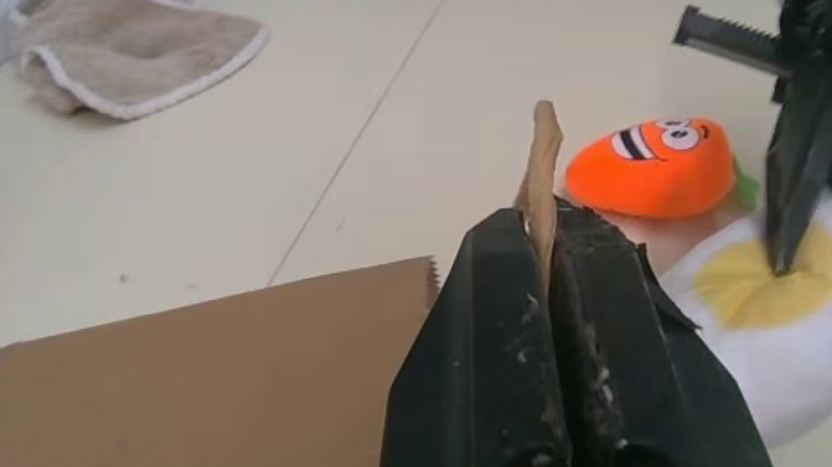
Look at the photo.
How much jaw opening does the orange carrot plush toy at pixel [649, 166] require? Round it. Answer in a sentence.
I'd say 0.06 meters.

how long is the thing, the orange carrot plush toy at pixel [649, 166]
Round it. Tell me briefly.
Around 0.09 meters, longest side.

